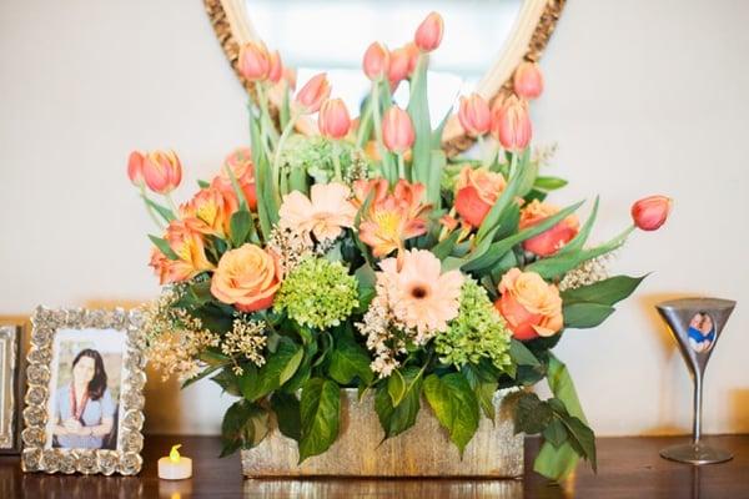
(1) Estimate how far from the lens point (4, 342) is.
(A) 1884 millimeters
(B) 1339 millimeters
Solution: A
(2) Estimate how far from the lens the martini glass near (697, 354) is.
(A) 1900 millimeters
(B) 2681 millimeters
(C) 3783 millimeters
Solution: A
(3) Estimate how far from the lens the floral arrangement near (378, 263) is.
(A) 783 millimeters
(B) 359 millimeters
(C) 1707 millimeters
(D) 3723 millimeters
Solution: C
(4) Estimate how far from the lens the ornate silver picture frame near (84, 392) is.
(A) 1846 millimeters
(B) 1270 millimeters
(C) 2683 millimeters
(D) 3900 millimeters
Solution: A
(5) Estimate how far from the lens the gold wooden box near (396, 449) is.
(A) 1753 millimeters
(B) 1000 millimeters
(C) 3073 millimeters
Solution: A
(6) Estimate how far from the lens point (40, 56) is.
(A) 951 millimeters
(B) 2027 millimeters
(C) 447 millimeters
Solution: B
